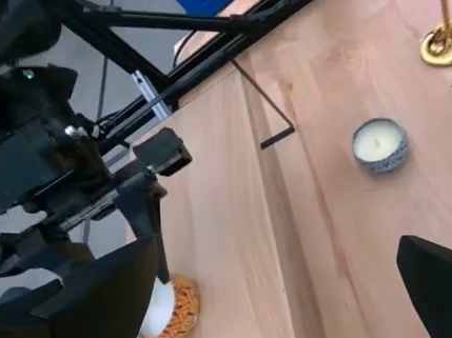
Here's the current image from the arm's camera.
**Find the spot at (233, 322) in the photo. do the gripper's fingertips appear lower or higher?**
higher

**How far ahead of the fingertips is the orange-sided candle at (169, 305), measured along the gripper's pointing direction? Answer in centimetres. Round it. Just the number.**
14

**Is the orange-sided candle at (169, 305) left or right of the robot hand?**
left

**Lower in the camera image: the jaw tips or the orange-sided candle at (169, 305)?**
the orange-sided candle at (169, 305)

